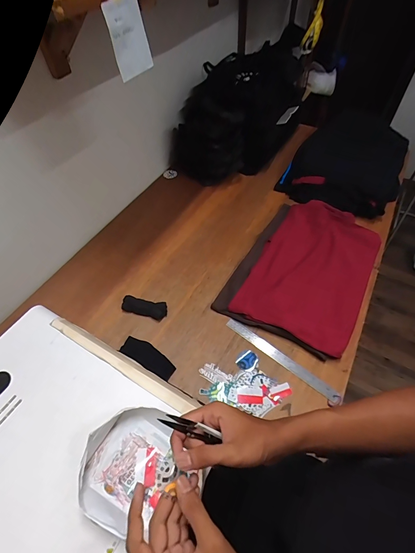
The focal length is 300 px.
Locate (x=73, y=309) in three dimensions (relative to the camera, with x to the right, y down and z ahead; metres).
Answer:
(-0.398, 0.099, 0.880)

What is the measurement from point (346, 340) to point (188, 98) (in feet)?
3.56

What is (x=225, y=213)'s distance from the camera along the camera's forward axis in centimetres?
108.5

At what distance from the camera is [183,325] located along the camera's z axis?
33.23 inches

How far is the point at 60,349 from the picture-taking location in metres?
0.61

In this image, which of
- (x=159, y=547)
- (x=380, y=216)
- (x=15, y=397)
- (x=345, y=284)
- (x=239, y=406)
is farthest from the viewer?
(x=380, y=216)

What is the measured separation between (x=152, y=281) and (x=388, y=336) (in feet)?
4.81

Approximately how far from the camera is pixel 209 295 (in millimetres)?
906

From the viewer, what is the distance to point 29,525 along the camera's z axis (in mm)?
452

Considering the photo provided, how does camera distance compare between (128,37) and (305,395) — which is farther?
(305,395)

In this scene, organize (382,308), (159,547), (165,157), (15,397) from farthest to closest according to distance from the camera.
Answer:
(382,308), (165,157), (15,397), (159,547)

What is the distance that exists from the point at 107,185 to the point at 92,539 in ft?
3.44

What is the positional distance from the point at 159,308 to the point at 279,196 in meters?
0.68

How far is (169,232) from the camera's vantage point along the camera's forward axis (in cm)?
105.1

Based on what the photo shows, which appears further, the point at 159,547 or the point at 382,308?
the point at 382,308

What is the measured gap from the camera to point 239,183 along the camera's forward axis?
47.90 inches

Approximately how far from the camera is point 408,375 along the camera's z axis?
1.56m

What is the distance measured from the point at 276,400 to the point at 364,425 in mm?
363

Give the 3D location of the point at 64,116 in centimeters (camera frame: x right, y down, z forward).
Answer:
(-45.1, -50.5, 93.6)

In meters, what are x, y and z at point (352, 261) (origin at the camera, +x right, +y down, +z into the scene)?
(0.478, -0.049, 0.979)

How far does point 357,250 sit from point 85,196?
998 millimetres

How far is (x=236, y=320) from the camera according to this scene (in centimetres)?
84.5

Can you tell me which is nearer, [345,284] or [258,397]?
[258,397]
